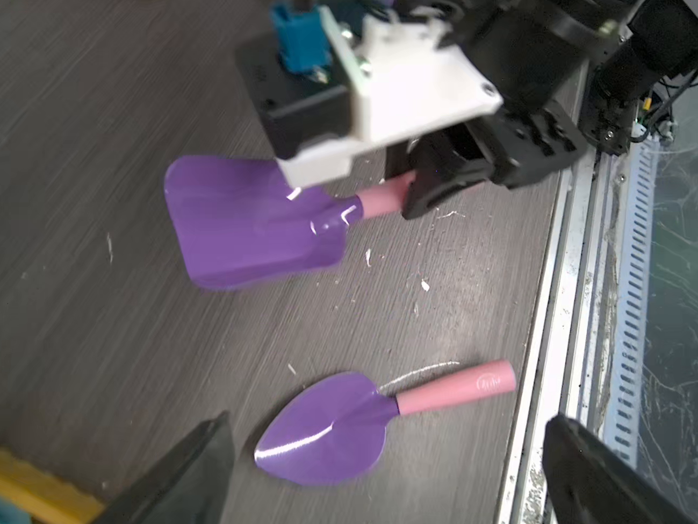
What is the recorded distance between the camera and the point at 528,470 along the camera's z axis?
12.27 inches

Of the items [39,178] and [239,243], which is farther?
[39,178]

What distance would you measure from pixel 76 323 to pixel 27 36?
0.256 metres

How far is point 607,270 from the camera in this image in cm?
37.6

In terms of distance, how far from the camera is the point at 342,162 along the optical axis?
0.139 metres

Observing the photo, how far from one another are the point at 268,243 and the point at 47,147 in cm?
25.7

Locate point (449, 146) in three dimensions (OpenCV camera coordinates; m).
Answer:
(0.048, -0.051, 0.162)

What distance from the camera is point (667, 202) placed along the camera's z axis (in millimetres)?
414

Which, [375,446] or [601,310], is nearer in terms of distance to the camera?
[375,446]

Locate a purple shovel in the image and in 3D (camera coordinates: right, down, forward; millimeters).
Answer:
[247,223], at (-51, -19, 191)

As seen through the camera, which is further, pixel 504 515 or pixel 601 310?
pixel 601 310

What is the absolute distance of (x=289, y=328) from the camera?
12.35 inches

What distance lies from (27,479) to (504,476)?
0.332 metres

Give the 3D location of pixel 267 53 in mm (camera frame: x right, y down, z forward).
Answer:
(-27, -67, 121)

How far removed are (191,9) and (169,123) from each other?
0.431 ft

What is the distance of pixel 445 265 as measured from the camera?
351mm

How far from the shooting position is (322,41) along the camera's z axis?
0.112 meters

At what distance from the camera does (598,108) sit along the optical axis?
1.391 ft
